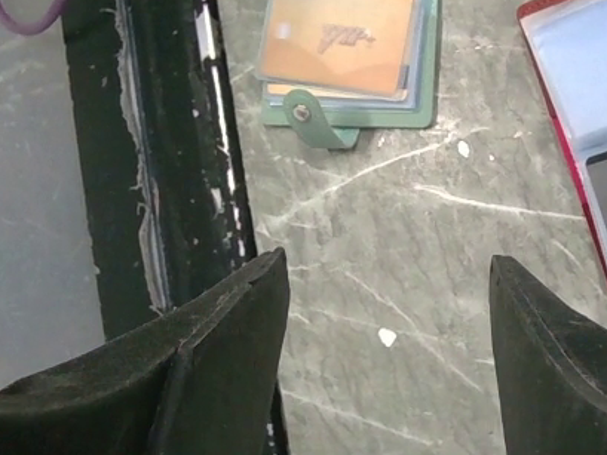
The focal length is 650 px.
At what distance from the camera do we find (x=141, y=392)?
0.253 feet

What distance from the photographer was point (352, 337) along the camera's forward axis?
35.3cm

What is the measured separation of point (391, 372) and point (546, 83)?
0.168 meters

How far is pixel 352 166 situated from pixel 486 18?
0.345 feet

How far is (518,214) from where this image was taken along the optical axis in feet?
0.994

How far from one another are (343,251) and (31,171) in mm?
248

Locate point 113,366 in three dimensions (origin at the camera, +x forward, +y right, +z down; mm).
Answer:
(88, -24, 18)

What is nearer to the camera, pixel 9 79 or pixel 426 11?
pixel 426 11

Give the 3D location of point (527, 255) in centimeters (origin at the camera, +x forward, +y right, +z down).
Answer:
(30.1, 10.9, 1.4)

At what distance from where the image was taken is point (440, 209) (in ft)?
1.064

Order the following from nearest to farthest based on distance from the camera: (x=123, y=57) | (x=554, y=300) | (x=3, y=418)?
(x=3, y=418) < (x=554, y=300) < (x=123, y=57)

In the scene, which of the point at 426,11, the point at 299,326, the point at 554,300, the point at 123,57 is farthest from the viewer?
the point at 123,57

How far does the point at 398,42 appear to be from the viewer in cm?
32.5

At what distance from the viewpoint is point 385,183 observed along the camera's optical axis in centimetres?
34.1

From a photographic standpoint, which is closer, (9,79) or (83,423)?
(83,423)

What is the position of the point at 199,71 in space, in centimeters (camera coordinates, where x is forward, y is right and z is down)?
(40.6, -6.2, -9.6)

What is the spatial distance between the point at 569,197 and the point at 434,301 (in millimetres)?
87

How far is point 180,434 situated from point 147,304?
1.136 ft

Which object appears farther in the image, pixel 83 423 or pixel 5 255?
pixel 5 255

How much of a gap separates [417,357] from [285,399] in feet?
0.282

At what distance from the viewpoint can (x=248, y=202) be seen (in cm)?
38.9

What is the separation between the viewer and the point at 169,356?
0.296 ft

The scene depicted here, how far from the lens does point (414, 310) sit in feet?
1.094
